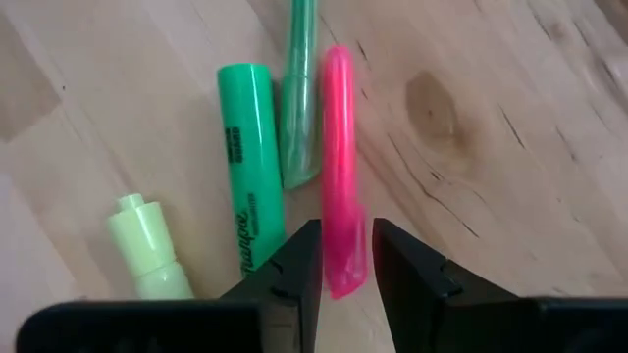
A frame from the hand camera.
[request] At what distance from the camera does point (587, 216) appear? Roughly is fine.
[reply] 11 cm
[request] At what distance from the camera does point (90, 42) appear? Roughly is fine.
[reply] 12 cm
[request] At what distance from the camera does point (610, 309) appear? Roughly is fine.
[reply] 3 cm
[request] At what distance from the camera does point (597, 234) appear? Roughly is fine.
[reply] 11 cm
[request] At what distance from the camera does point (549, 202) appear? Roughly is fine.
[reply] 11 cm
[request] At what distance from the camera does point (206, 112) appear? Roughly is fine.
[reply] 12 cm
[request] What's the distance from my viewpoint to point (215, 268)? Roughly is fine.
[reply] 12 cm
[request] How long would a straight line from point (549, 202) to point (90, 42) be? Roughly is fine.
[reply] 18 cm
